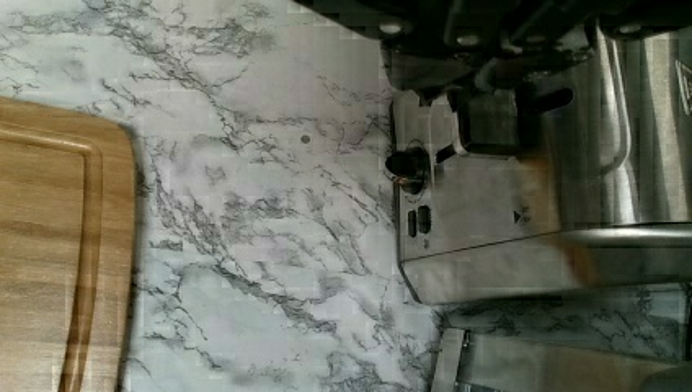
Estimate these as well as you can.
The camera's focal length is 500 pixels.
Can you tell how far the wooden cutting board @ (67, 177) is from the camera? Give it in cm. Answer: 27.4
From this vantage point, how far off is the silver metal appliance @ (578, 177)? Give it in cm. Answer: 19.4
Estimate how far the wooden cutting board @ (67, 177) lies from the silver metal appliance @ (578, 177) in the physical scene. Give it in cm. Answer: 25.4
